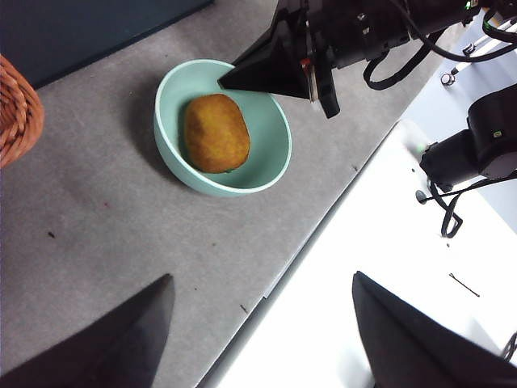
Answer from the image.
Q: Suppose the right side of the image were blacked out. Would the part of the bowl near (171, 154) be hidden?
A: no
Q: If the camera swivels sideways, in which direction, left or right, is the bowl near (171, 154) lost before it is ever centred?
A: right
